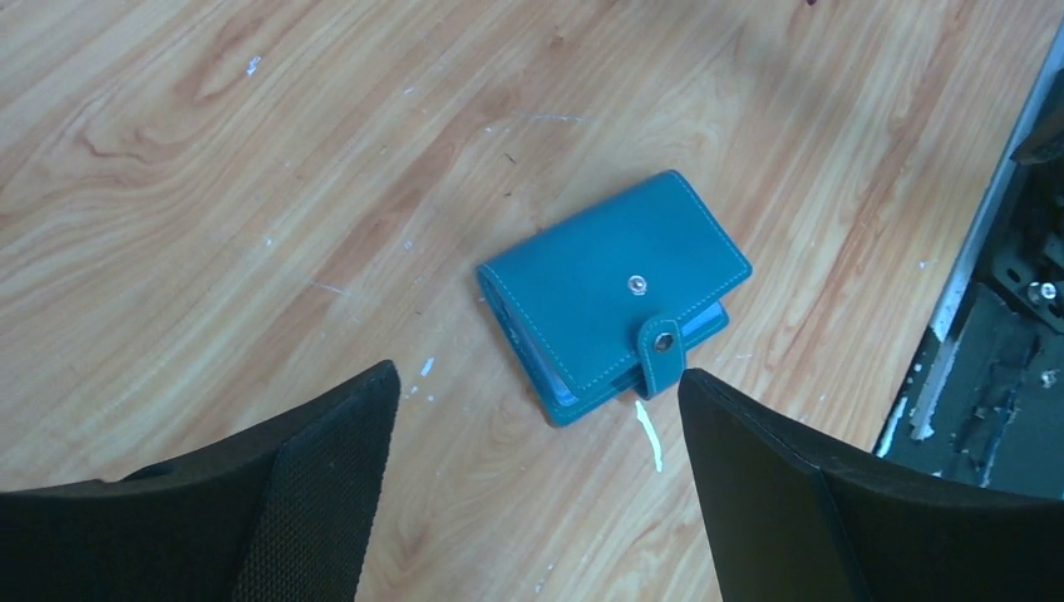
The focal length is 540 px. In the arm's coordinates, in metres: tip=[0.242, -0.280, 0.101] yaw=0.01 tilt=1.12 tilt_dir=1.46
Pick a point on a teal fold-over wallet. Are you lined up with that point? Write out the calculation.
Teal fold-over wallet: at (604, 291)
Where the gripper would land if it went straight down: (490, 395)
Gap right in the picture ≈ 0.041 m
Gap up in the picture ≈ 0.043 m
Picture right, in the arm's axes = (cos(yaw), sin(yaw)) = (cos(0.01), sin(0.01)) = (1.000, 0.010)
Picture up, in the arm's axes = (-sin(yaw), cos(yaw)) = (-0.010, 1.000)
Move = gap right × picture right + gap up × picture up = 0.041 × (1.000, 0.010) + 0.043 × (-0.010, 1.000) = (0.041, 0.043) m
New position = tip + move = (0.242, -0.280) + (0.041, 0.043) = (0.283, -0.237) m
Distance to move = √(0.041² + 0.043²) = 0.059 m
Lined up (within 0.02 m)? 0.059 ≥ 0.02, so no
